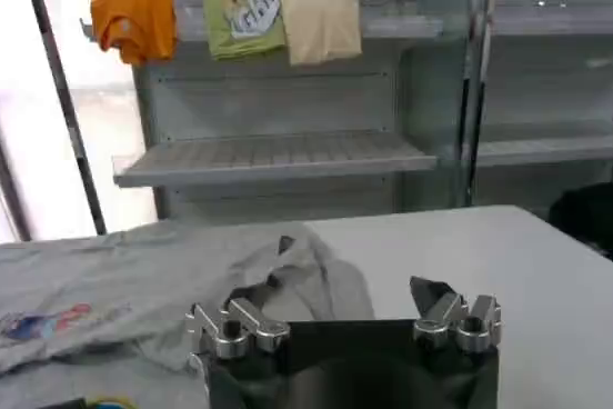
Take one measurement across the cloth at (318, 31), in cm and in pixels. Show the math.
Actual size: about 18.6 cm
Opposite edges: (285, 33), (359, 29)
Size in pixels = sqrt((359 - 285)^2 + (33 - 29)^2) = 74 px
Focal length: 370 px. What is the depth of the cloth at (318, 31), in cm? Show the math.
Depth = focal length * actual size / size in pixels = 370 * 18.6 / 74 = 93.0 cm
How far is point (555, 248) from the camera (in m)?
0.441
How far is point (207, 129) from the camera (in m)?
1.328
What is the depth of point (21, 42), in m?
1.368
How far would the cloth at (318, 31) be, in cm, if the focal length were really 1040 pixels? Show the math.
Depth = focal length * actual size / size in pixels = 1040 * 18.6 / 74 = 261.4 cm
